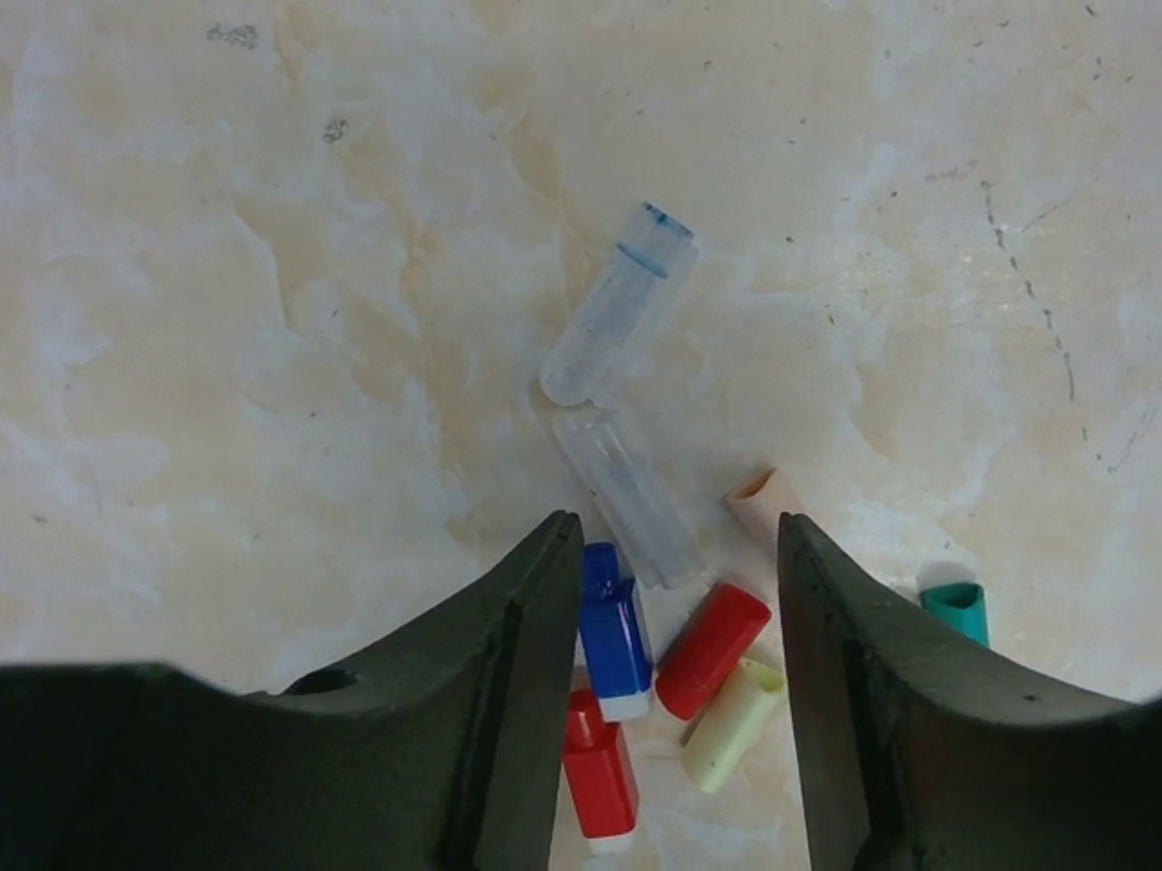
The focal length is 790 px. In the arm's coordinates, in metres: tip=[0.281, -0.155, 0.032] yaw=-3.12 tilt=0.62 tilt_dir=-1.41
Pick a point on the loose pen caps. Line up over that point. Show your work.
Loose pen caps: at (709, 650)
Spot straight below the gripper: (690, 495)
Gap right in the picture: about 0.005 m
Gap up in the picture: about -0.033 m
Picture right, in the arm's axes = (cos(yaw), sin(yaw)) = (cos(-3.12), sin(-3.12)) = (-1.000, -0.022)
Picture up, in the arm's axes = (-sin(yaw), cos(yaw)) = (0.022, -1.000)
Move = gap right * picture right + gap up * picture up = 0.005 * (-1.000, -0.022) + (-0.033) * (0.022, -1.000) = (-0.006, 0.033) m
Target = tip + move = (0.281, -0.155) + (-0.006, 0.033) = (0.275, -0.122) m
Length of the move = sqrt((-0.006)^2 + 0.033^2) = 0.034 m
Already lined up (within 0.02 m)? 0.034 >= 0.02, so no
